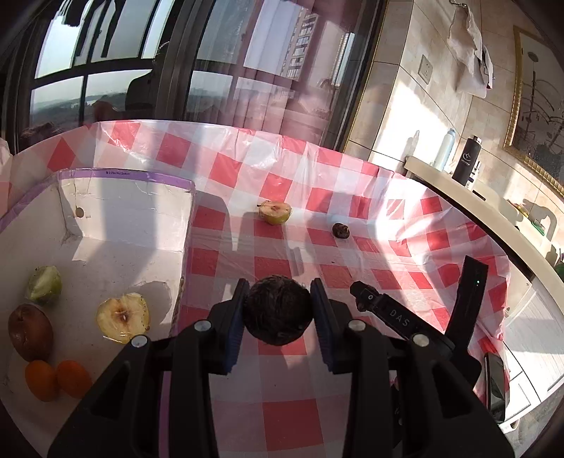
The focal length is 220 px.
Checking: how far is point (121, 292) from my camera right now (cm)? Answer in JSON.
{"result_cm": 21.2}
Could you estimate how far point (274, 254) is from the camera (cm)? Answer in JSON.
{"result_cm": 36.2}
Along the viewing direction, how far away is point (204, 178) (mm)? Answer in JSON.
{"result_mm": 395}
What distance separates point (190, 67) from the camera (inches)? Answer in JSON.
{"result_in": 13.3}
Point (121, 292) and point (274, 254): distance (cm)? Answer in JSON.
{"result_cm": 24.5}
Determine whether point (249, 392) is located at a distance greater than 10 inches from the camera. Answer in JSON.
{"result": false}
